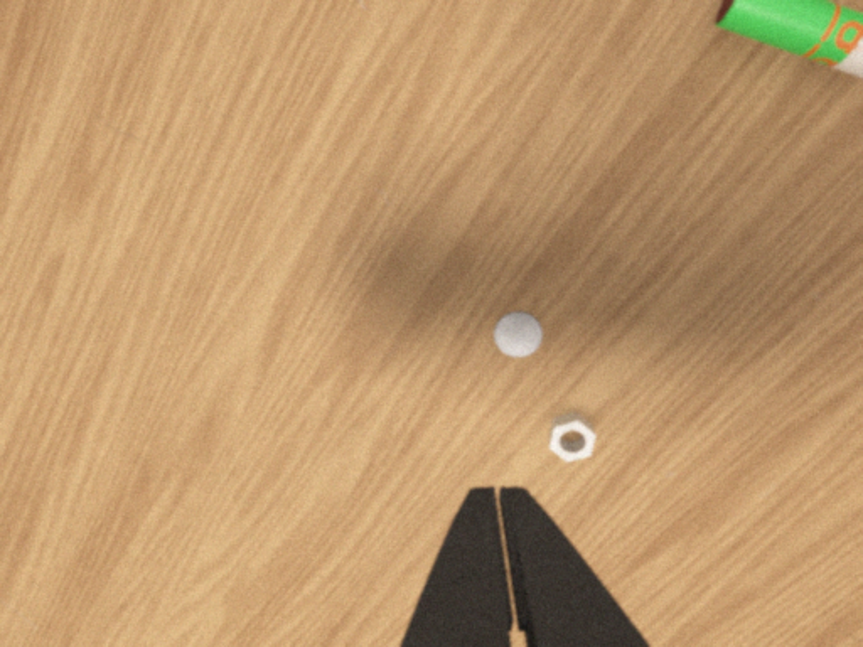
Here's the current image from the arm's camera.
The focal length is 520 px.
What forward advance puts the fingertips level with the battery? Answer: 3.5 inches.
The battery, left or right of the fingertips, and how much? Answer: Right by 3.6 inches.
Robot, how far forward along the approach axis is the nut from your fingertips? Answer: 2.6 inches.
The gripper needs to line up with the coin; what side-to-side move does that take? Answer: Right by 0.8 inches.
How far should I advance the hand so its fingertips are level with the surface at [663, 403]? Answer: 2.7 inches.
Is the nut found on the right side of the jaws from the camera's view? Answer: Yep.
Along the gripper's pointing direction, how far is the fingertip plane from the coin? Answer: 3.3 inches.
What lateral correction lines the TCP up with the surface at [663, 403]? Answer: Right by 3.0 inches.
